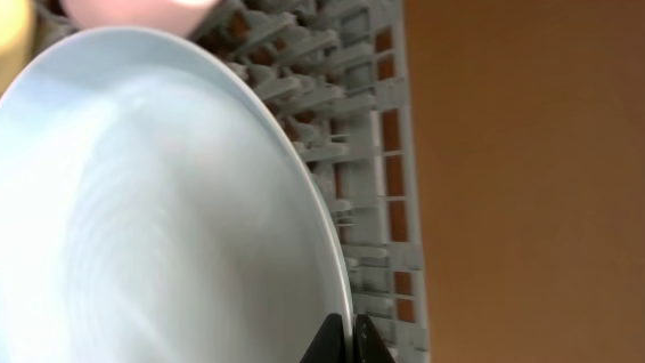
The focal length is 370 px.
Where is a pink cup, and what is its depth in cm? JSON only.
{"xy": [171, 11], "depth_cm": 20.8}
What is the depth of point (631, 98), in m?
0.42
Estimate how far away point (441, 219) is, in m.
0.58
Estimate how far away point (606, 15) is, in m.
0.43
